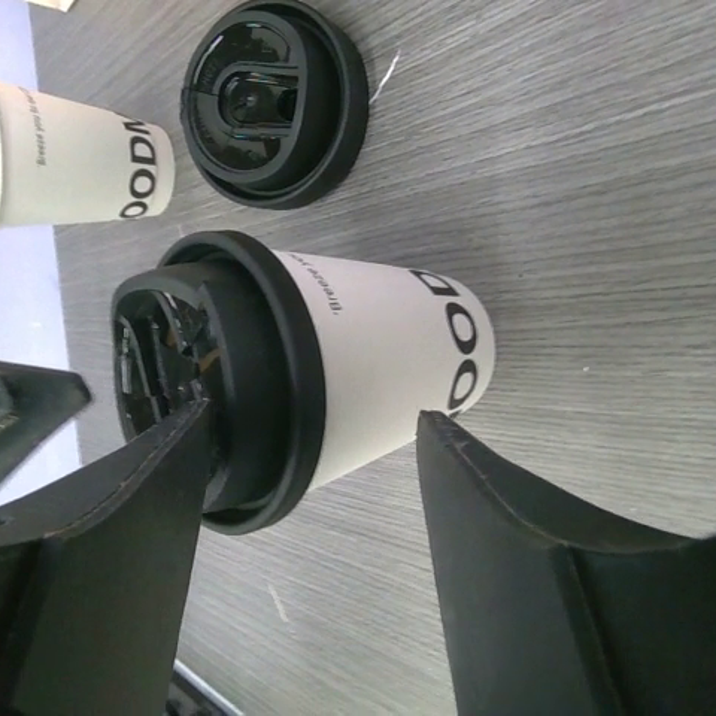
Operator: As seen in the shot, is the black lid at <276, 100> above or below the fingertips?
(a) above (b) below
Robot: (a)
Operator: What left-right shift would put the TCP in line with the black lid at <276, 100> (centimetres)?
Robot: left: 1.8 cm
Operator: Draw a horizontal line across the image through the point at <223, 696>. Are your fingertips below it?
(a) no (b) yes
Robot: (a)
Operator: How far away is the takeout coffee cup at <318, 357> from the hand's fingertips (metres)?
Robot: 0.019 m
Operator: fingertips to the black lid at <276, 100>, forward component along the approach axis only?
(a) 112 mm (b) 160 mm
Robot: (b)
